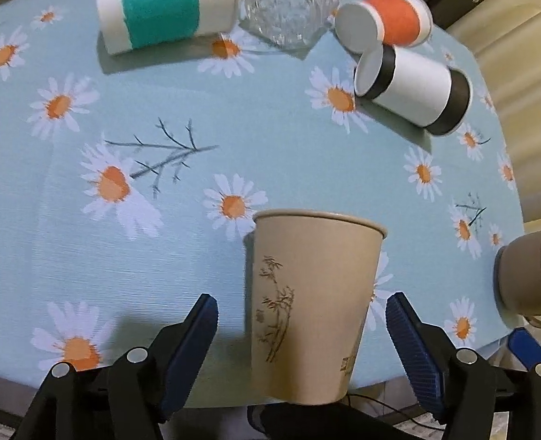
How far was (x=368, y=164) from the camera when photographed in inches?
8.64

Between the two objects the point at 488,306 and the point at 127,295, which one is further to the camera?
the point at 488,306

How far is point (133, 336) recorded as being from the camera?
13.8cm

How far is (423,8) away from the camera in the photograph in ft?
0.708

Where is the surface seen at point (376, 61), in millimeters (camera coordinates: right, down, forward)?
(82, -129, 197)

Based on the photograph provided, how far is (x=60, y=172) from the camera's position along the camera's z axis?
0.463 feet

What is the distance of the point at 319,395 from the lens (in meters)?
0.113

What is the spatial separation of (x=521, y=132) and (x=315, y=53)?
876mm

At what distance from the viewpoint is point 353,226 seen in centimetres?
11.9

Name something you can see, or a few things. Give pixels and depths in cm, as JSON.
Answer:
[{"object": "teal-banded cup", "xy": [166, 4], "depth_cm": 13.5}, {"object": "daisy tablecloth", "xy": [67, 173], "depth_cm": 14.3}, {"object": "black-banded cup", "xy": [415, 90], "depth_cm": 19.7}, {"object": "tan paper cup", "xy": [312, 309], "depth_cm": 11.5}, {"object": "orange cup", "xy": [389, 25], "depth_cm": 20.8}, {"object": "grey ceramic cup", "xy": [532, 271], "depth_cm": 20.0}]

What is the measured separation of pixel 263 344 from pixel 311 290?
0.035 meters

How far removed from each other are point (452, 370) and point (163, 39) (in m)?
0.236

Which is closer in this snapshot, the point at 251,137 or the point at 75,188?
the point at 75,188

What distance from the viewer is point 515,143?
670mm

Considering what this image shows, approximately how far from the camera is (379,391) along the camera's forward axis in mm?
562

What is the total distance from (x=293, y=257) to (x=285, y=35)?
19.8 centimetres

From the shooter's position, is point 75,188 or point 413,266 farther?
point 413,266

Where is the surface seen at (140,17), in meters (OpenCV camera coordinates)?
(-0.085, -0.124, 0.134)
